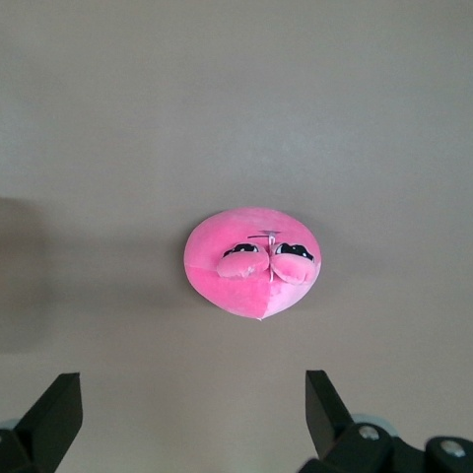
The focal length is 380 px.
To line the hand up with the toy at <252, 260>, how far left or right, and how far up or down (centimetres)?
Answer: right: 5.0 cm; up: 0.6 cm
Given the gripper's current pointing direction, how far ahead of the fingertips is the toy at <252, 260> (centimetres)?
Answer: 25.4 cm
